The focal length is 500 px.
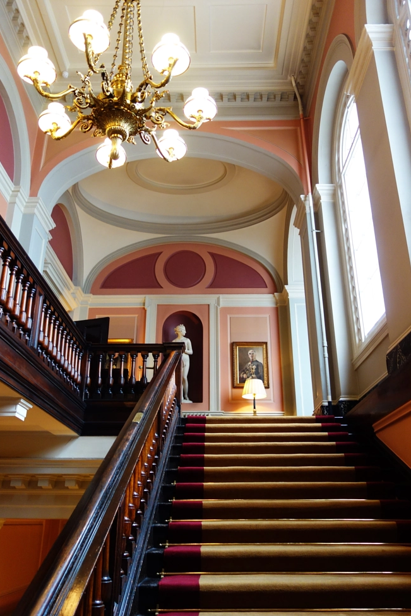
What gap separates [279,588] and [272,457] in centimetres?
173

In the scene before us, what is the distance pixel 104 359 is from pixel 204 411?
4.15m

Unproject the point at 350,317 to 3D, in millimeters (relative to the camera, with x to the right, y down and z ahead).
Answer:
(1909, 120, 6542)

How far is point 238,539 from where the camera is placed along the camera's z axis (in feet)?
11.6

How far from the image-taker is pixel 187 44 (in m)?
7.81

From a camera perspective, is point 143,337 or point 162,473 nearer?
point 162,473

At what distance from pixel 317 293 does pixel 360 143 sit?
208cm

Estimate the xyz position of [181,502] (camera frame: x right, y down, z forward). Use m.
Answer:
(-0.19, 1.51, 3.85)

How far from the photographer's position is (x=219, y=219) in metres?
12.0

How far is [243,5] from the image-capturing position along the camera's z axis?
287 inches

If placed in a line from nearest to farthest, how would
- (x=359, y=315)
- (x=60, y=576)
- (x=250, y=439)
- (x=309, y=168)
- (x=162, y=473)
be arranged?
(x=60, y=576) → (x=162, y=473) → (x=250, y=439) → (x=359, y=315) → (x=309, y=168)

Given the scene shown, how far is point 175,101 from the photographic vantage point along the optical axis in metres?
8.52

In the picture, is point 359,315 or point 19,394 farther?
point 359,315

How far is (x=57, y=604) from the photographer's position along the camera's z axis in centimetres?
177

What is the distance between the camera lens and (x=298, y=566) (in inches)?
127

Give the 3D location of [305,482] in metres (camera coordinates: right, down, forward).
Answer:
(0.83, 1.46, 4.15)

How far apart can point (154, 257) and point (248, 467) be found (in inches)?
332

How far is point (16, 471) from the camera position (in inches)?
279

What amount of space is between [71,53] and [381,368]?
6.72 metres

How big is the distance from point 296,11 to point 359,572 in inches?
287

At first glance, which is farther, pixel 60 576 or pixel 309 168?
pixel 309 168

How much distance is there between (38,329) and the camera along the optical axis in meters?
5.15

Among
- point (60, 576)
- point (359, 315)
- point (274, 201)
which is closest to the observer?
point (60, 576)
